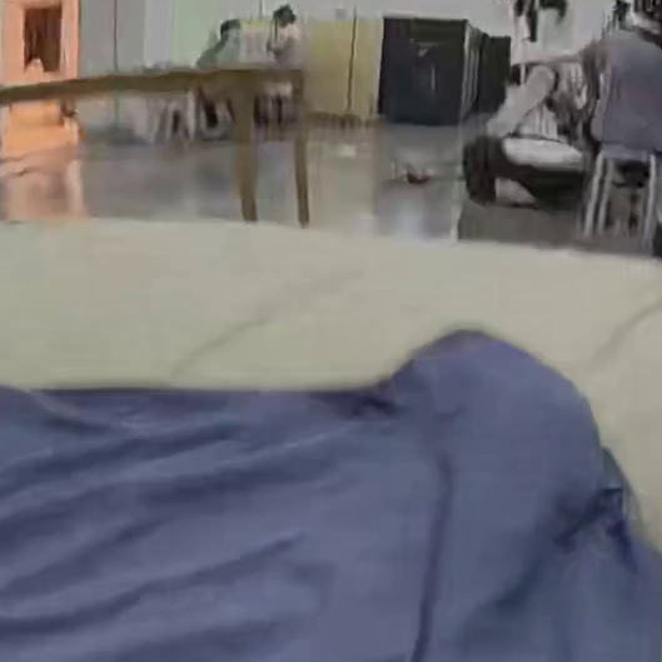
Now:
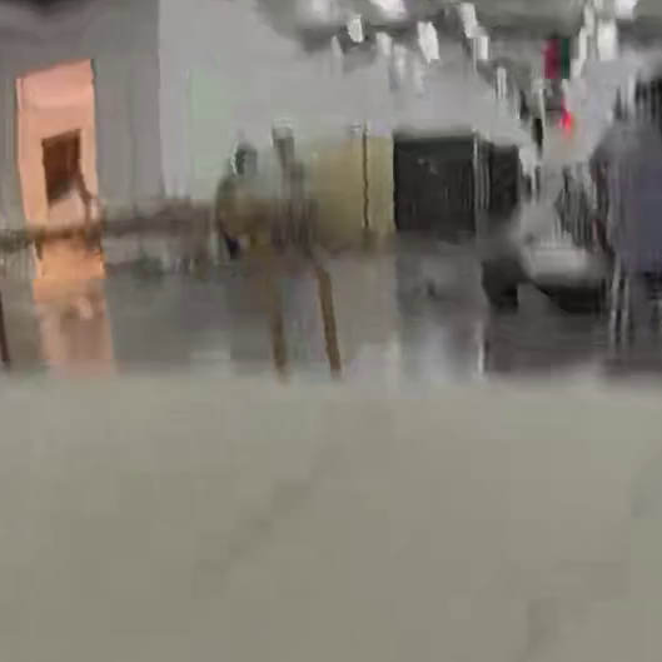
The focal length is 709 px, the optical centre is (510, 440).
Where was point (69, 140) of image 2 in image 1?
[51, 9]
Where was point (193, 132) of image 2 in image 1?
[179, 5]
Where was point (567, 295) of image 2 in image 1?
[547, 185]
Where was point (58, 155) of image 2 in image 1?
[39, 24]
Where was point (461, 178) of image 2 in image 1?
[450, 64]
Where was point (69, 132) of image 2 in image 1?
[52, 1]
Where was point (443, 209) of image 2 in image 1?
[429, 93]
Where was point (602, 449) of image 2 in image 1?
[565, 310]
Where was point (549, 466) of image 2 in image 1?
[510, 319]
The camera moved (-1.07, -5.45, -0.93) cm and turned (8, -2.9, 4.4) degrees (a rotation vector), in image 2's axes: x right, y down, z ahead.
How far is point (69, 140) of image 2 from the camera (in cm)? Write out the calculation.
Same point in image 1: (51, 9)
Lens distortion: too large to triangulate
Estimated depth ≈ 627.1 cm
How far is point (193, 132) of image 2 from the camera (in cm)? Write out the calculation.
Same point in image 1: (179, 5)
Lens distortion: too large to triangulate
Estimated depth ≈ 655.6 cm
